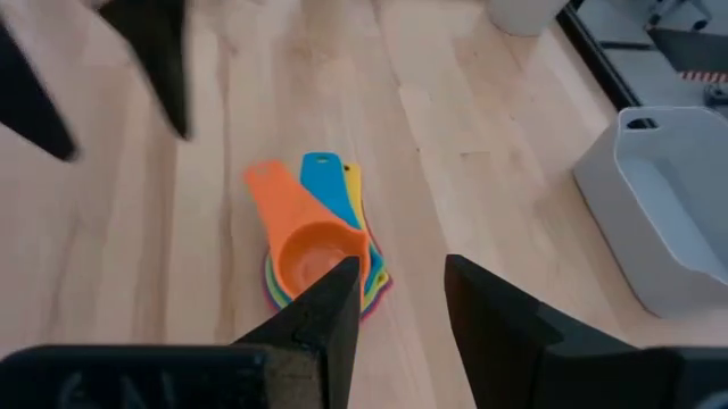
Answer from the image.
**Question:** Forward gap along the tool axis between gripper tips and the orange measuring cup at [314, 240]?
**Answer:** About 13.3 cm.

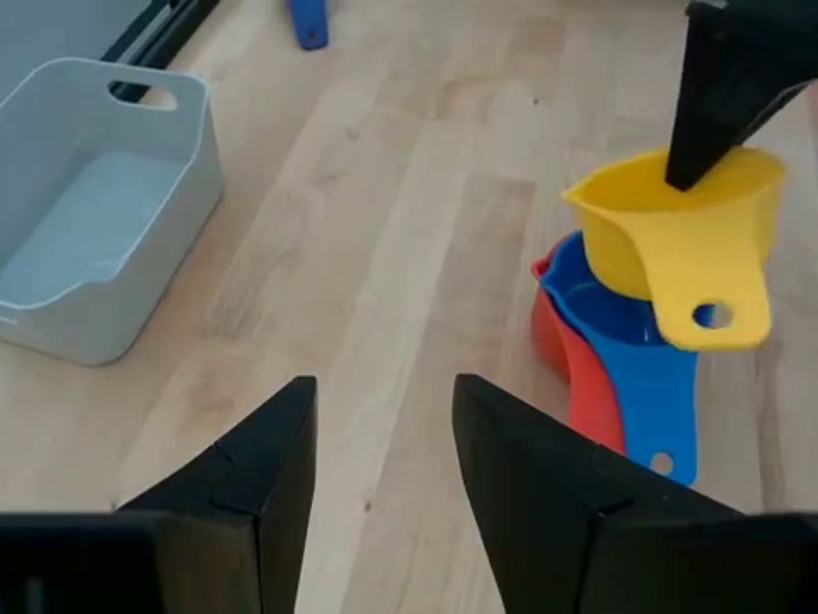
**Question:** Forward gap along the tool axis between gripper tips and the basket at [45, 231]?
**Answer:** About 31.2 cm.

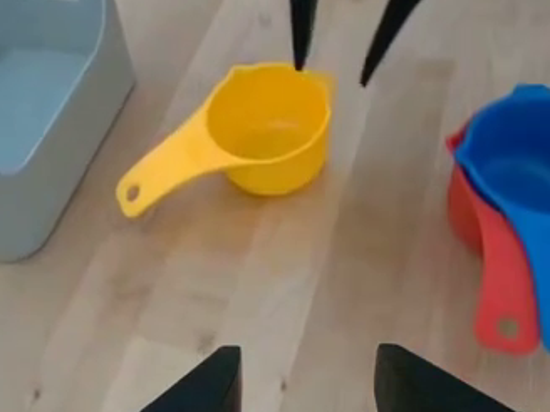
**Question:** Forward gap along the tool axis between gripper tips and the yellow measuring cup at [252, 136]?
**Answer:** About 26.7 cm.

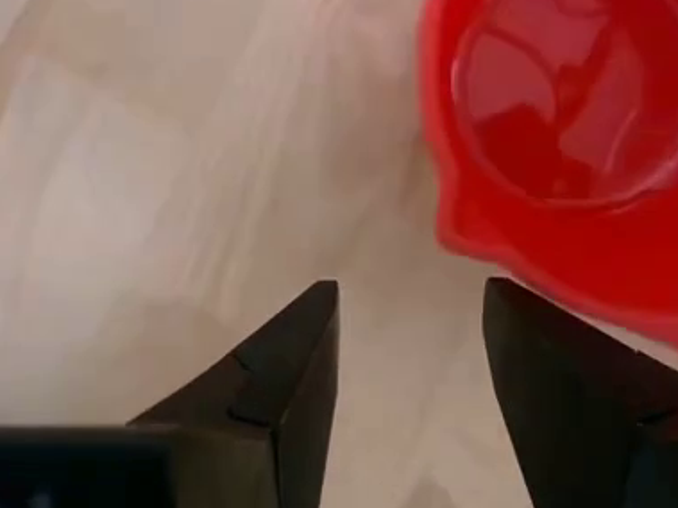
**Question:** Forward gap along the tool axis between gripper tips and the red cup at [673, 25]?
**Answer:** About 3.7 cm.

